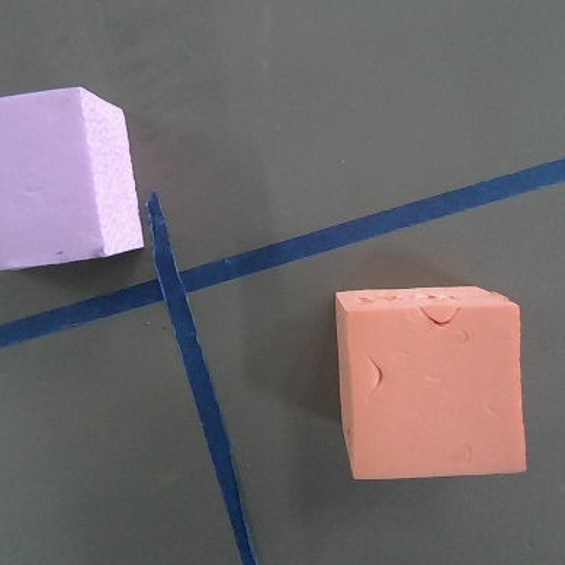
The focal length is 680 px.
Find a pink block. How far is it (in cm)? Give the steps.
Pixel: (25, 183)
Edges: (11, 95), (36, 265)
Apparent size = √((36 - 11)² + (265 - 95)²) = 172 px
Physical size ≈ 5.9 cm
Distance from the camera = focal length × physical size / apparent size = 680 × 5.9 / 172 = 23.3 cm
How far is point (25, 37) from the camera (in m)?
0.288
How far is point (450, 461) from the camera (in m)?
0.232
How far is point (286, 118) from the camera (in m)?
0.290
